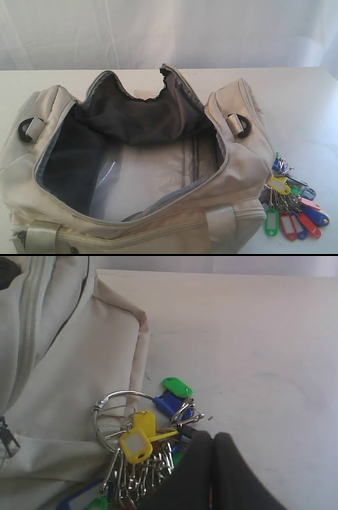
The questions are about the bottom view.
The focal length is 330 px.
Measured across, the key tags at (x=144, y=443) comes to 2 cm.
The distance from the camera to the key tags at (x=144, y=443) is 28 cm.
